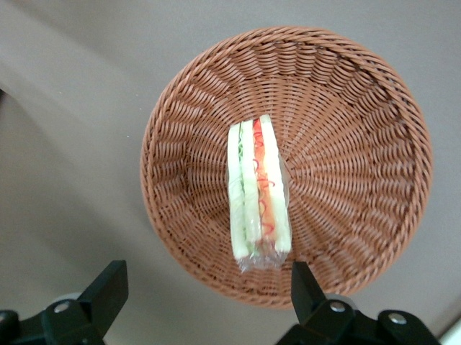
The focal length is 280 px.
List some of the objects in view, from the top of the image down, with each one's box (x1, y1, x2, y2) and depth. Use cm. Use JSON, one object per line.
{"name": "brown wicker basket", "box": [140, 27, 431, 308], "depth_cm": 31.0}
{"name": "wrapped sandwich", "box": [228, 115, 292, 271], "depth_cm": 22.7}

